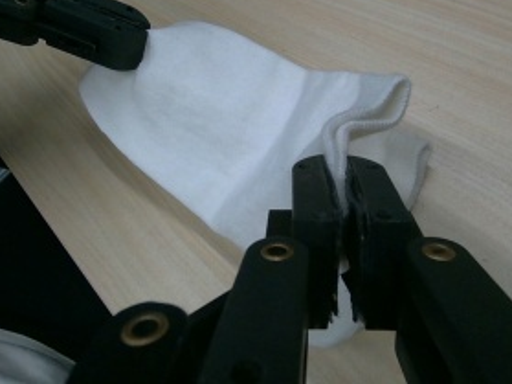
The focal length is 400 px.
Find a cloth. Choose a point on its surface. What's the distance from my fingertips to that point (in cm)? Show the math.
Where the fingertips would meet: pixel (331, 186), depth ≈ 11.2 cm
Cloth: pixel (221, 112), depth ≈ 16.9 cm
Ahead = object depth − fingertip depth = 16.9 − 11.2 = 5.7 cm
Right of the fingertips ≈ -4.2 cm
Down from the fingertips ≈ -2.8 cm
Straight-line distance = √(ahead² + right² + down²) = √(5.7² + (-4.2)² + (-2.8)²) = 7.6 cm
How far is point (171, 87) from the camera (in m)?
0.17
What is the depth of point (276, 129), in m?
0.16
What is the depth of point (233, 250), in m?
0.17
